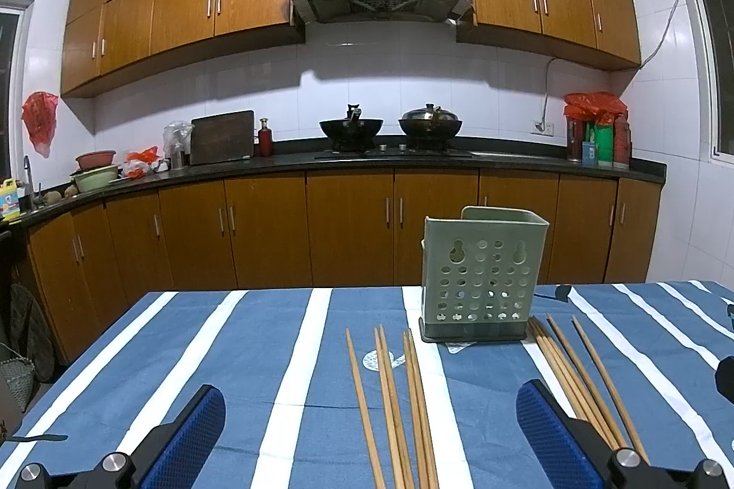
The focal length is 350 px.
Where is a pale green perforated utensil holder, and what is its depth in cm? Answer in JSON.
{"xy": [479, 272], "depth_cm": 36.0}
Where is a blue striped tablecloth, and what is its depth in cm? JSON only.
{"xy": [259, 371], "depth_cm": 34.5}
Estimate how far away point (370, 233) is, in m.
1.553
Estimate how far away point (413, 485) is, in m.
0.219
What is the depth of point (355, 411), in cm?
29.5
